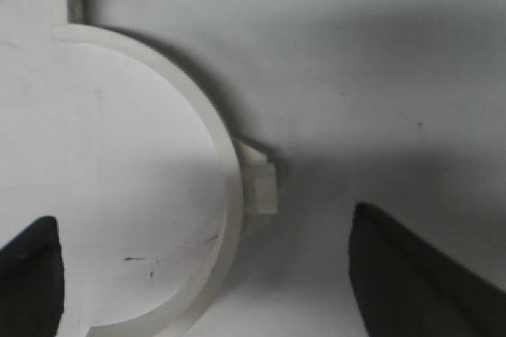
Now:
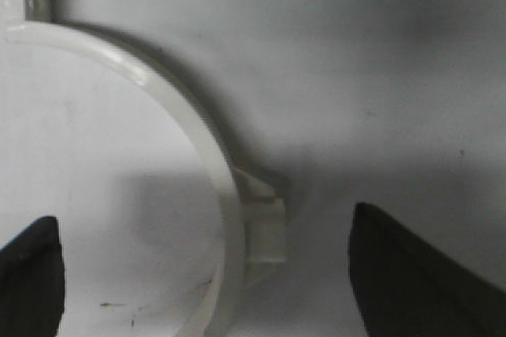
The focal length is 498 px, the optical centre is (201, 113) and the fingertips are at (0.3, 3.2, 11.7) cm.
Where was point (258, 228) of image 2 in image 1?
[253, 187]
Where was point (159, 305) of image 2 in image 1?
[174, 257]
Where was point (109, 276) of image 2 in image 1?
[131, 235]
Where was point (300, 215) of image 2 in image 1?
[289, 179]
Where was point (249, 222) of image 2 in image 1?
[246, 183]
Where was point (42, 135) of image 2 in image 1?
[76, 118]
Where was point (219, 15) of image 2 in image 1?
[219, 19]
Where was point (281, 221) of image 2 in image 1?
[273, 180]
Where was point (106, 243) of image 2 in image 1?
[129, 207]
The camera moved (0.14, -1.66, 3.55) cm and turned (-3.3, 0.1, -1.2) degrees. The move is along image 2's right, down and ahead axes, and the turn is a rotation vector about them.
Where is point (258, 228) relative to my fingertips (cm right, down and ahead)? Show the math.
Same point in image 1: (253, 187)
Lens distortion: small
Corrected for the turn = (253, 187) rotated by (3.3, -0.1, 1.2) degrees = (251, 159)
Parallax in y = 159 - 228 = -69 px
Pixels from centre = 159 - 113 = 46 px
Depth = (focal length * move down - pixels from centre * move ahead) / parallax = (498 * (-1.66) - 46 * 3.55) / (-69) = (-826.68 - 163.3) / (-69) = -989.98 / (-69) = 14.3 cm
Right of the camera = (x - centre x) * depth / focal length = (258 - 201) * 14.3 / 498 = 1.6 cm
Down from the camera = (y - centre y) * depth / focal length = (228 - 113) * 14.3 / 498 = 3.3 cm
Offset = (right, down, depth) - fingertips = (1.6, 3.3, 14.3) - (0.3, 3.2, 11.7) = (1.3, 0.1, 2.6) cm
If I closed now, would that point be between the fingertips? no
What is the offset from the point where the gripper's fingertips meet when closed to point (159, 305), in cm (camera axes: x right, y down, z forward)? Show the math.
Same point in image 1: (174, 257)
Lens distortion: small
Corrected for the turn = (174, 257) rotated by (3.3, -0.1, 1.2) degrees = (171, 226)
Parallax in y = 226 - 305 = -79 px
Pixels from centre = 226 - 113 = 113 px
Depth = (focal length * move down - pixels from centre * move ahead) / parallax = (498 * (-1.66) - 113 * 3.55) / (-79) = (-826.68 - 401.15) / (-79) = -1227.83 / (-79) = 15.5 cm
Right of the camera = (x - centre x) * depth / focal length = (159 - 201) * 15.5 / 498 = -1.3 cm
Down from the camera = (y - centre y) * depth / focal length = (305 - 113) * 15.5 / 498 = 6.0 cm
Offset = (right, down, depth) - fingertips = (-1.3, 6.0, 15.5) - (0.3, 3.2, 11.7) = (-1.6, 2.8, 3.8) cm
If I closed now, would that point be between the fingertips? no
